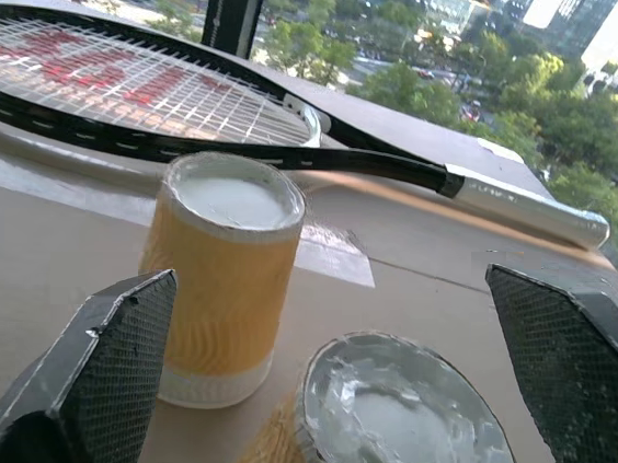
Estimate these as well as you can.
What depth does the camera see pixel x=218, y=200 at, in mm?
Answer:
157 millimetres.
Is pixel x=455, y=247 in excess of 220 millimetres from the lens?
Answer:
Yep.
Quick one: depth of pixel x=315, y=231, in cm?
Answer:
30.0 centimetres.
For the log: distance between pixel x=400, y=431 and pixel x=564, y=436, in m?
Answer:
0.039 metres.
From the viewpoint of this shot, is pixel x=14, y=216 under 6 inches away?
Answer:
Nope.
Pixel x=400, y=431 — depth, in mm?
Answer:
104 millimetres.
